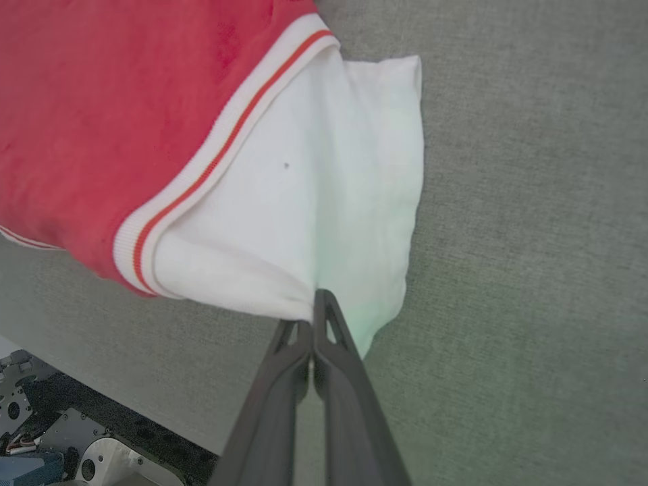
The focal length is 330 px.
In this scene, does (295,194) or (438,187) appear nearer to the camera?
(295,194)

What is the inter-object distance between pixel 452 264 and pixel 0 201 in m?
0.261

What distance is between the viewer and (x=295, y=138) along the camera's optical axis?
0.127m

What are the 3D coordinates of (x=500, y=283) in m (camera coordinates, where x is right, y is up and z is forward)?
(0.076, -0.018, 0.150)

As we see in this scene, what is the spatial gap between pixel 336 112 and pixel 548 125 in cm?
9.4

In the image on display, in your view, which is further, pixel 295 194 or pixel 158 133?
pixel 158 133

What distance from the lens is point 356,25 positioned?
17.2cm

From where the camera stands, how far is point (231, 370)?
0.179 metres

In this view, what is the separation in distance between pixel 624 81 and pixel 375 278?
0.137 m

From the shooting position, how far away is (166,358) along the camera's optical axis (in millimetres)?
189

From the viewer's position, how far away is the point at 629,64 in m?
0.145

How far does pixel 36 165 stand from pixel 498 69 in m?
0.253

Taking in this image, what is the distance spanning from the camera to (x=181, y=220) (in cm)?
13.2

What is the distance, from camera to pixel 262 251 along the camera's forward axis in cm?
11.6

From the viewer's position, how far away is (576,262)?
14.4 cm

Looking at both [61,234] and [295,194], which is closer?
[295,194]

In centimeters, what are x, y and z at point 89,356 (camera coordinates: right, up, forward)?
(-15.1, -7.3, 20.2)

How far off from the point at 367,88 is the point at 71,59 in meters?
0.193

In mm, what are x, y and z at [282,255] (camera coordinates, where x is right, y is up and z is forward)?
(-14, -4, 112)

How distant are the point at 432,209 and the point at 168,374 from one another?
17.1 cm

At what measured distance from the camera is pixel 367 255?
13.4 cm
